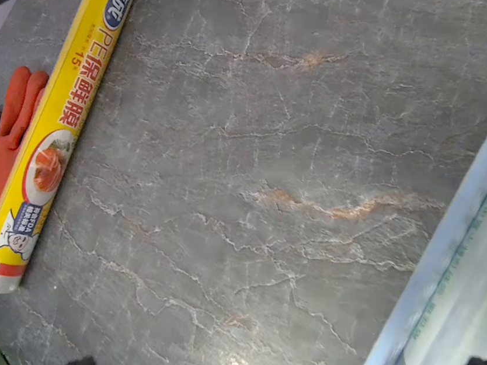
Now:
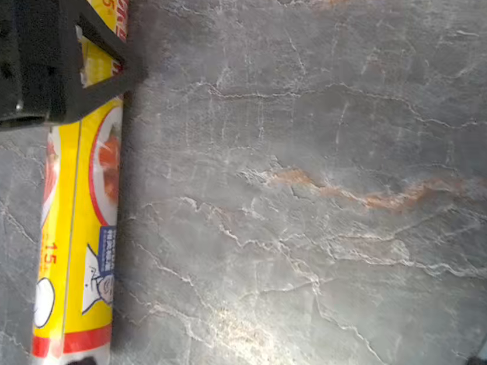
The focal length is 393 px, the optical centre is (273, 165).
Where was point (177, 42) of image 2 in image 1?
[198, 97]
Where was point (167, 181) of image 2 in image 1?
[184, 201]
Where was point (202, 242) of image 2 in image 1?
[208, 248]
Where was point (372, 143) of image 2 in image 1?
[336, 169]
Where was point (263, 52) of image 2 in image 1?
[259, 103]
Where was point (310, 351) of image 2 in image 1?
[286, 334]
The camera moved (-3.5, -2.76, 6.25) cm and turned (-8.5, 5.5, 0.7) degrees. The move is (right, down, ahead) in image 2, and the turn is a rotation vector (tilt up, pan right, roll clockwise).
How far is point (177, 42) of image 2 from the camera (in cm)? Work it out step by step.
In image 1: (198, 97)
Lens distortion: small, but non-square pixels can throw off triangulation
Depth by eye ≈ 25.2 cm
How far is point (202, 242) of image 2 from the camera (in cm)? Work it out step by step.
In image 1: (208, 248)
Lens distortion: small, but non-square pixels can throw off triangulation
Depth by eye ≈ 23.3 cm
